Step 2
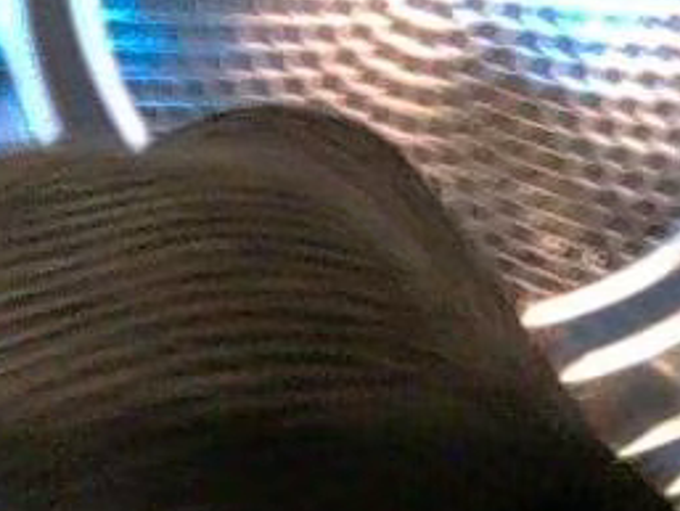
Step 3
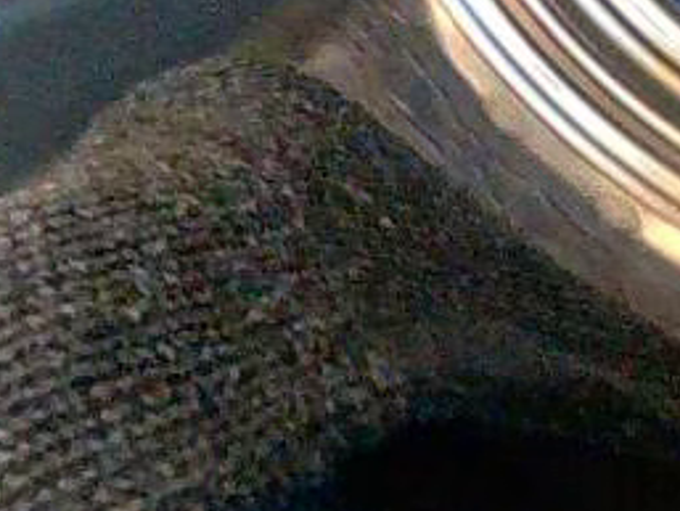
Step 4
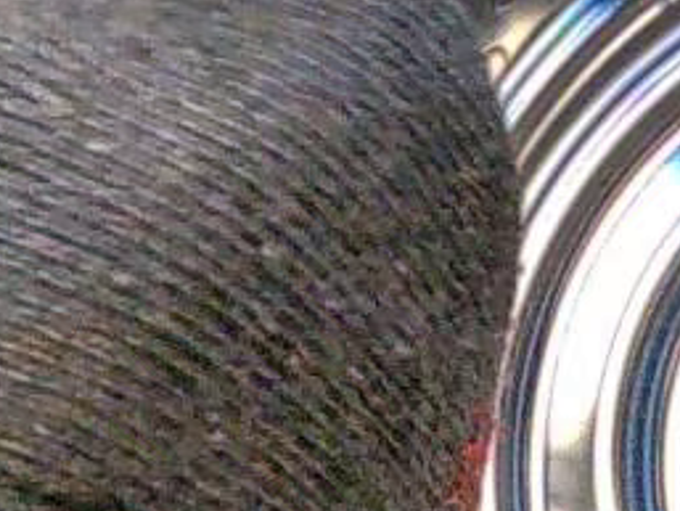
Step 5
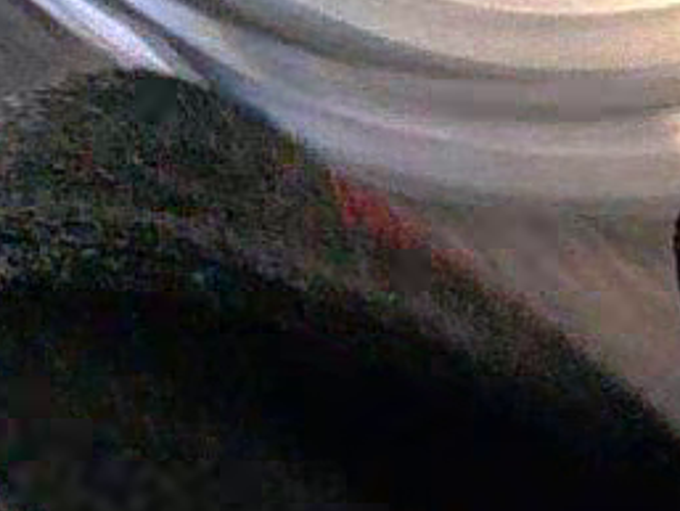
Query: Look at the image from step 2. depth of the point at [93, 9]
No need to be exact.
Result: 471 millimetres
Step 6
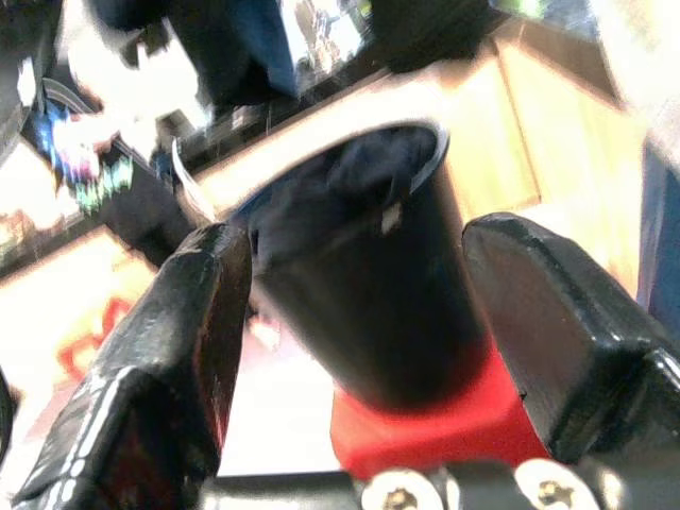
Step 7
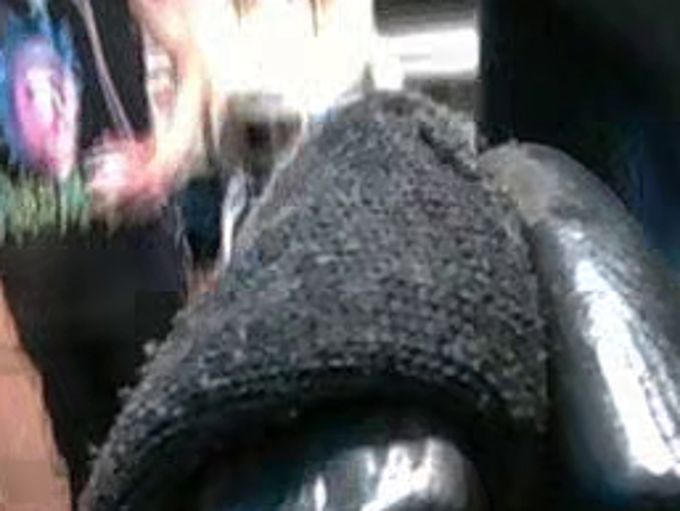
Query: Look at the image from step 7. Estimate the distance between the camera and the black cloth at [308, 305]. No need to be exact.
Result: 61 millimetres
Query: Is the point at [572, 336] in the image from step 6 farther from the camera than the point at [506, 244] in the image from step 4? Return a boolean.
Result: False
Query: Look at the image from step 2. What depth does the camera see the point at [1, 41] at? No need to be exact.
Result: 473 millimetres
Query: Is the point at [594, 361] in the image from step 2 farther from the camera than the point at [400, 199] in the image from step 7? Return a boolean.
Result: True
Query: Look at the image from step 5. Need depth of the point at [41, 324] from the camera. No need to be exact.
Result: 62 millimetres
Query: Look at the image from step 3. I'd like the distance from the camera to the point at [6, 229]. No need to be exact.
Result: 62 millimetres
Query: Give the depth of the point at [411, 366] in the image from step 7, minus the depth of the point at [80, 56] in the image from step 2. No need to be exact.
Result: -418 millimetres
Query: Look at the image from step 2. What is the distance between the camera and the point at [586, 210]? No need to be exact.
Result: 454 millimetres
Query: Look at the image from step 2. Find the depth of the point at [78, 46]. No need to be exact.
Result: 475 millimetres
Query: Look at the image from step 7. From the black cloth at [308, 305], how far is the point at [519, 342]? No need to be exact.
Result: 12 millimetres
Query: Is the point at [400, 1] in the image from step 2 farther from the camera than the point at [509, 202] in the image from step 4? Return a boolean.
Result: True
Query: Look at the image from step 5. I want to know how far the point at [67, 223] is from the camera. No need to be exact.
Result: 65 millimetres
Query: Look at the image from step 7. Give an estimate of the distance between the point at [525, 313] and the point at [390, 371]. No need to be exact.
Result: 10 millimetres
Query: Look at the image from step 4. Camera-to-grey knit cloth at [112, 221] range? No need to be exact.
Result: 60 millimetres
